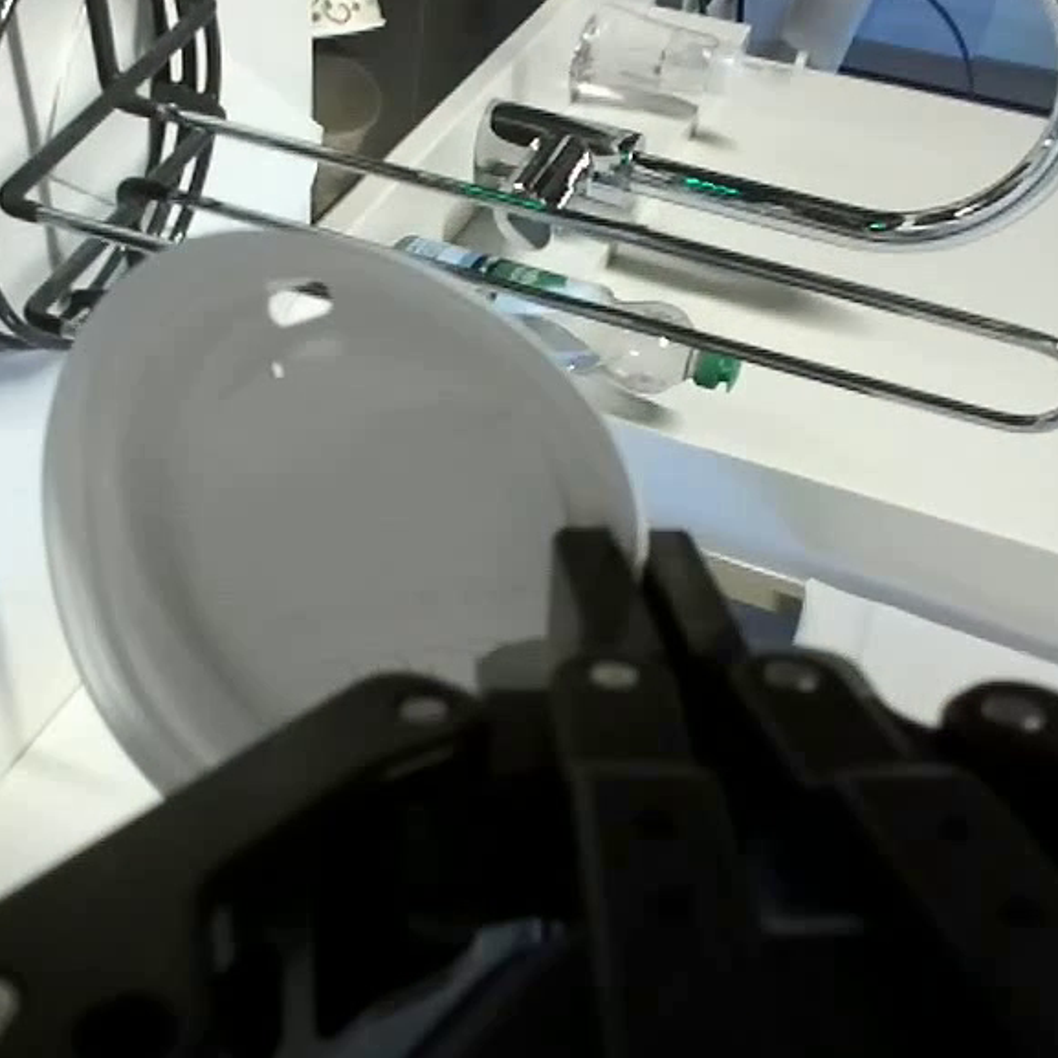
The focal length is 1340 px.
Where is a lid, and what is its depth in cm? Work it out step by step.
Location: (329, 451)
Opposite edges: (50, 557), (570, 383)
Size in the image = √((570 - 50)² + (557 - 383)²) = 548 px
Real size ≈ 8.2 cm
Depth = focal length × real size / size in the image = 1340 × 8.2 / 548 = 20.1 cm
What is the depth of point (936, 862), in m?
0.093
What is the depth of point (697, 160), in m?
1.122
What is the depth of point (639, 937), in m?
0.085
